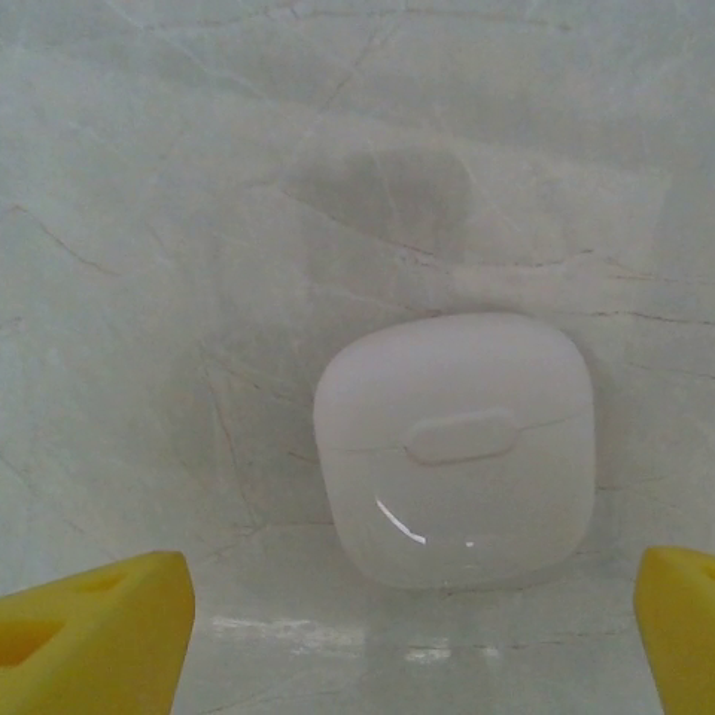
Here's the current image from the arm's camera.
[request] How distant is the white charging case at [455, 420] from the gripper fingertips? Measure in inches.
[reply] 1.1 inches
